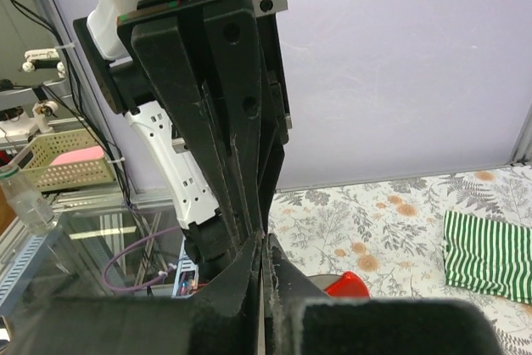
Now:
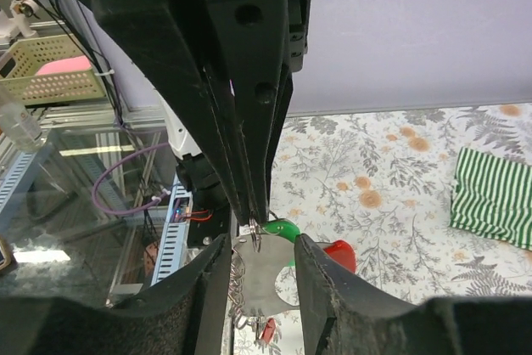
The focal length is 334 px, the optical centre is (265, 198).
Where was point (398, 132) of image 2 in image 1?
[386, 200]
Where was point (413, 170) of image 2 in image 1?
[404, 233]
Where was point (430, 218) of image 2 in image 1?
[426, 278]
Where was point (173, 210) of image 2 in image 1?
[179, 284]
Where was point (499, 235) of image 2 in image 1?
[494, 290]
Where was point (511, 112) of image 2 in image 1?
[485, 177]
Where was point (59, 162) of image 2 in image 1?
[66, 245]
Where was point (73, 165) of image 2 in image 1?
[79, 247]
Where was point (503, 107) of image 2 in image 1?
[478, 173]
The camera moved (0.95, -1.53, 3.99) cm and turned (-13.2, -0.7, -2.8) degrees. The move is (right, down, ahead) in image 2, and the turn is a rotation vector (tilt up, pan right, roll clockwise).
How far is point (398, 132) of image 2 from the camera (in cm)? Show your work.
Same point in image 1: (386, 200)
Lens distortion: small
Without the rotation = (386, 200) rotated by (13.2, 0.7, 2.8) degrees = (395, 128)
Shift in y = 128 − 132 = -4 px, too small to triangulate
Estimated depth ≈ 69.1 cm
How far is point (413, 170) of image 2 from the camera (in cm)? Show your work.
Same point in image 1: (404, 233)
Lens distortion: small
Without the rotation = (404, 233) rotated by (13.2, 0.7, 2.8) degrees = (409, 163)
Shift in y = 163 − 170 = -7 px, too small to triangulate
Estimated depth ≈ 62.3 cm
